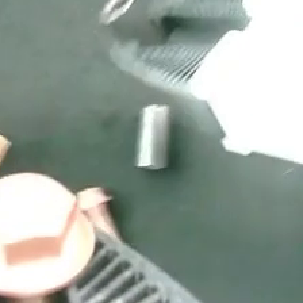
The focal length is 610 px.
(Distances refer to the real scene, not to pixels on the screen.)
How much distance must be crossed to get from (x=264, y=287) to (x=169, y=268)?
0.052m

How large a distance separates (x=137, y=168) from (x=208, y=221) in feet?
0.170

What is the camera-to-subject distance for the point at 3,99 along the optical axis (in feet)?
1.284

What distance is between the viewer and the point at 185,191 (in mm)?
356

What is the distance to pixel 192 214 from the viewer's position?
35.3 cm

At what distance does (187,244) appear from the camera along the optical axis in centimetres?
35.1

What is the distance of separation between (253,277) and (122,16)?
175 mm

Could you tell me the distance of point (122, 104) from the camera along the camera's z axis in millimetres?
373

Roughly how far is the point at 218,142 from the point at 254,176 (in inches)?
1.10

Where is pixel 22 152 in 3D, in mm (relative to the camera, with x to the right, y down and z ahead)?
(-82, 0, 382)

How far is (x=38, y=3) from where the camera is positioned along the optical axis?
0.398 meters

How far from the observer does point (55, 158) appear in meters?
0.376

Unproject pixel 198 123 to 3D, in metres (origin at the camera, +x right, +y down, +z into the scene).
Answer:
(0.027, -0.016, 0.361)

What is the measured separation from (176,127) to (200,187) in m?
0.038

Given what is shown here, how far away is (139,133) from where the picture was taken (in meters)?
0.367

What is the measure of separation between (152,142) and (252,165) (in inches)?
2.32

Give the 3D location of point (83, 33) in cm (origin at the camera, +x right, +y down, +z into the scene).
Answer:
(-4.4, -7.6, 38.7)

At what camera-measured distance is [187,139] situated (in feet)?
1.183
